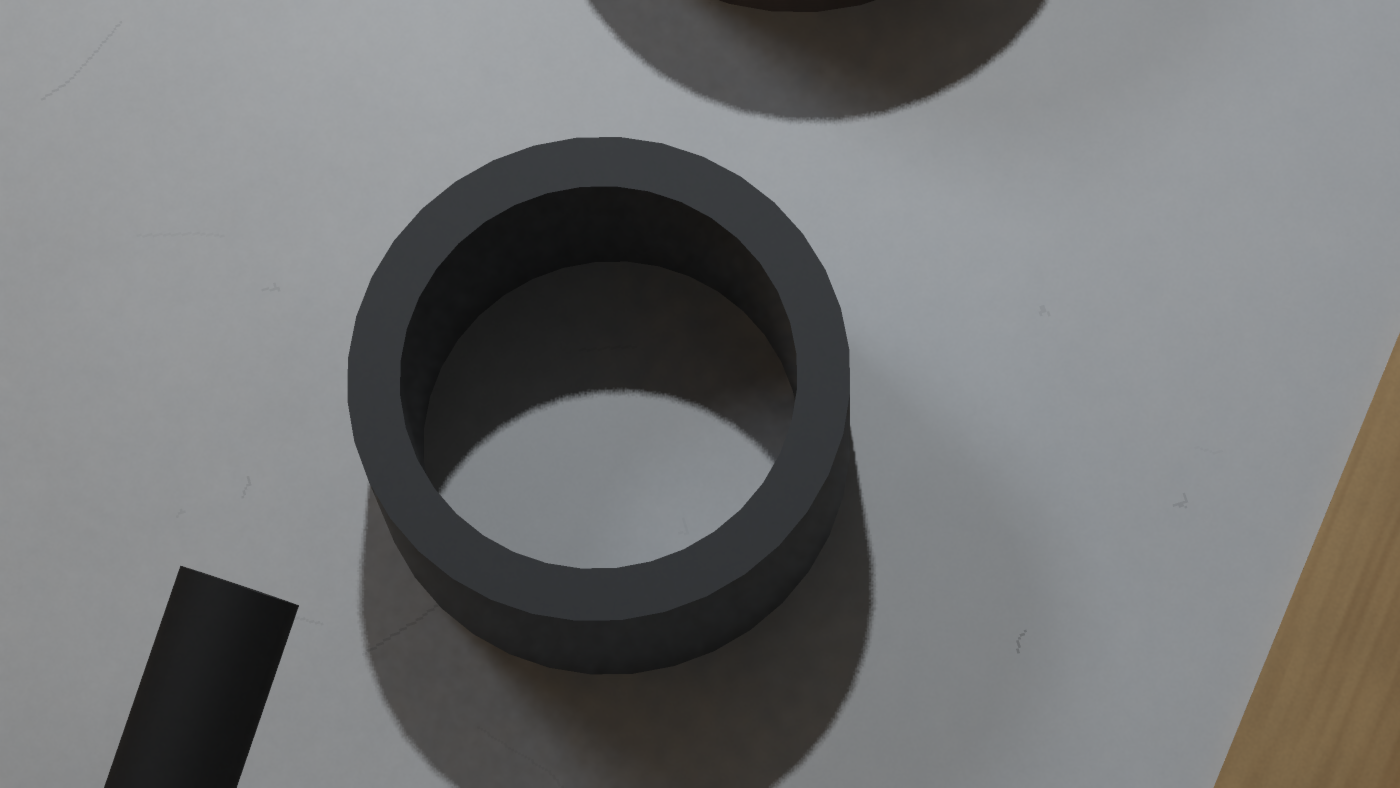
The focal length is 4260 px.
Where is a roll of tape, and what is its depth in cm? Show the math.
Location: (538, 237)
Opposite edges: (598, 137), (598, 673)
Size in pixels = 673 - 137 = 536 px
True size: about 10.5 cm
Depth = focal length * true size / size in pixels = 4260 * 10.5 / 536 = 83.5 cm
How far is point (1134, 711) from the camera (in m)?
0.840
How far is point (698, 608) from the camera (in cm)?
80.7
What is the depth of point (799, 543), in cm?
81.9
